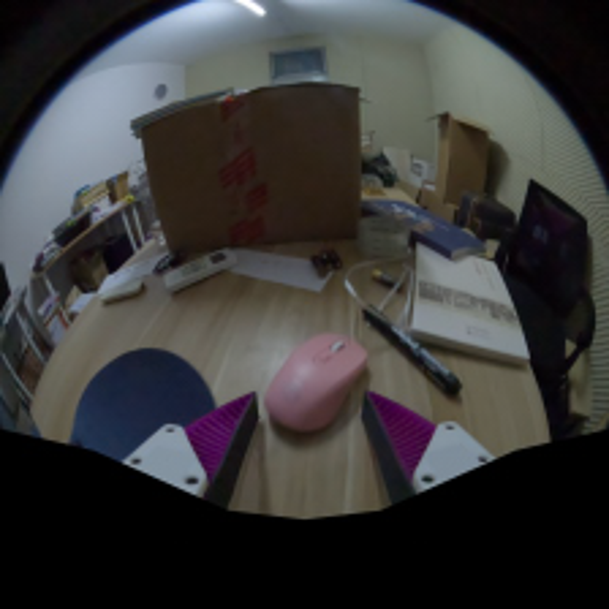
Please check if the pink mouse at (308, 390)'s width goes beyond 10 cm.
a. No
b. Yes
a.
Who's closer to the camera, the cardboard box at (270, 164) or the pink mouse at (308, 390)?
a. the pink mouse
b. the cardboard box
a.
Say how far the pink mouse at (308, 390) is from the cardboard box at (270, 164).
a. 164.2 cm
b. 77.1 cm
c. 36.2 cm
c.
